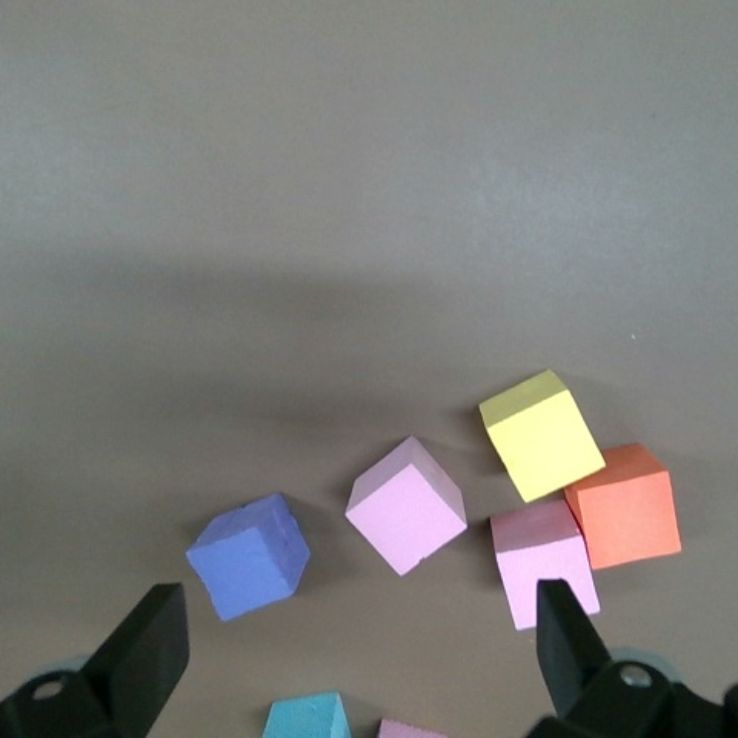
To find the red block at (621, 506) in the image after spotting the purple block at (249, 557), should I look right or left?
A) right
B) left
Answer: A) right
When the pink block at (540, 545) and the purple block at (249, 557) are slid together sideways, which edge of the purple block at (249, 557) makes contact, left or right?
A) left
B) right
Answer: B) right
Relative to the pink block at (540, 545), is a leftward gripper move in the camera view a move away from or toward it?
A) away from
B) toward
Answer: A) away from
